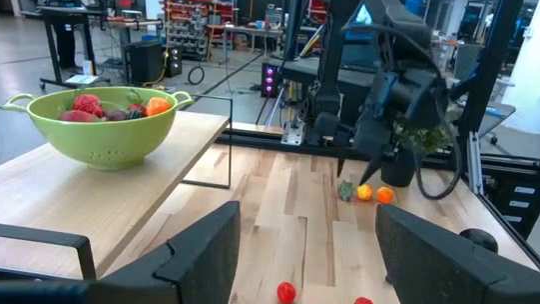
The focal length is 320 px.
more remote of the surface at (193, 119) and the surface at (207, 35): surface at (207, 35)
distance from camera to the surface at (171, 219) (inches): 20.5
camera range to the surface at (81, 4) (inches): 135.1
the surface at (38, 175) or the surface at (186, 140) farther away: surface at (186, 140)
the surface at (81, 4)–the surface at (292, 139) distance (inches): 142.7
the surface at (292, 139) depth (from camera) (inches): 32.4
